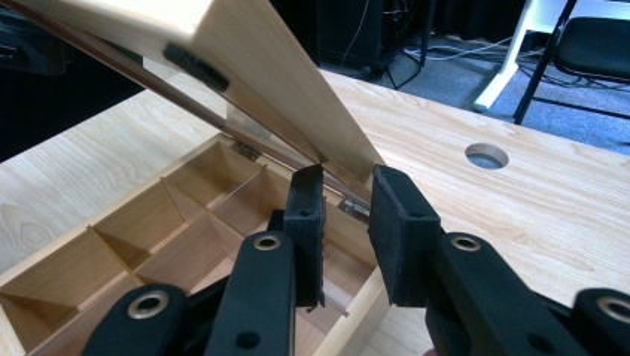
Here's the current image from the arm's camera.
How far does the spot at pixel (262, 149) lie from the point of view of this shot?
1: 313 millimeters 2: 30 millimeters 3: 66 millimeters 4: 144 millimeters
Answer:
1
Which is closer to where the photo was taken from, the spot at pixel (541, 96) or the spot at pixel (320, 316)?
1: the spot at pixel (541, 96) 2: the spot at pixel (320, 316)
Answer:
2
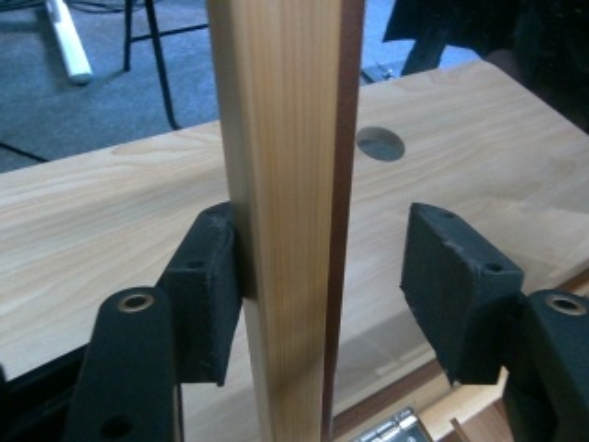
How far does the spot at pixel (30, 50) lie from the point of view of this shot?
1: 1360 millimeters 2: 2720 millimeters
Answer:
1
Which is closer to where the photo was taken from, the spot at pixel (376, 398) or the spot at pixel (477, 291)?
1: the spot at pixel (477, 291) 2: the spot at pixel (376, 398)
Answer:
1
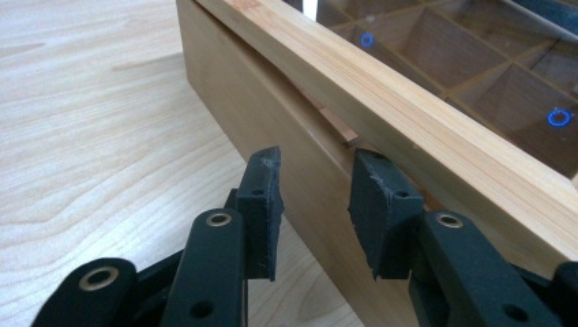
How far does the spot at pixel (423, 181) lie from the point of view of this shot?
1: 209 millimeters 2: 83 millimeters 3: 132 millimeters 4: 52 millimeters
Answer:
2
Which is closer to where the photo was taken from, the spot at pixel (116, 292) or the spot at pixel (72, 22)?
1: the spot at pixel (116, 292) 2: the spot at pixel (72, 22)
Answer:
1
